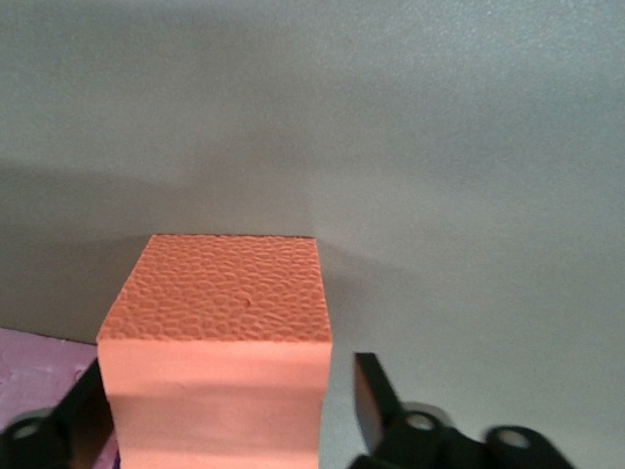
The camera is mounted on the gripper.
- Does the orange block at (213, 339) fall inside the left half of the frame?
- Yes.
- If the camera had to dodge the orange block at (213, 339), which way should it dodge, left or right?
- Right.
